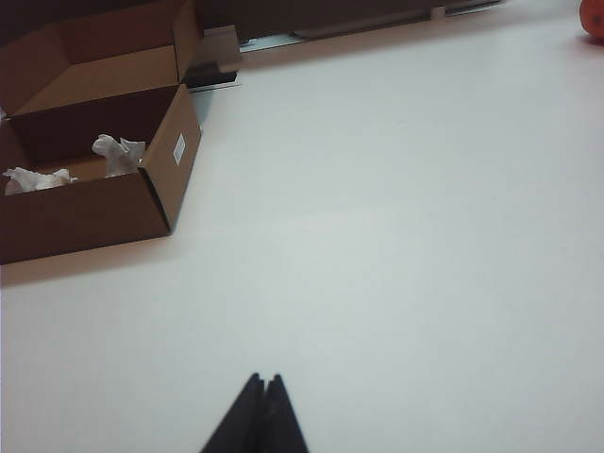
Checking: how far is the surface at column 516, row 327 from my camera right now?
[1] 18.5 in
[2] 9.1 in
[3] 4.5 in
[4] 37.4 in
2
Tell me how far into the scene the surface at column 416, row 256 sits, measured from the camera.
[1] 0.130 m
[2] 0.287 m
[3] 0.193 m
2
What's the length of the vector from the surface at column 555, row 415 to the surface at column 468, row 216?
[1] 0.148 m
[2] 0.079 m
1
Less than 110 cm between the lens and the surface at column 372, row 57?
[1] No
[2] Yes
2
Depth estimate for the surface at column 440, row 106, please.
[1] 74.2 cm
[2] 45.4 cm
2
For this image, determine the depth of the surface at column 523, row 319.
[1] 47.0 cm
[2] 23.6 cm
2
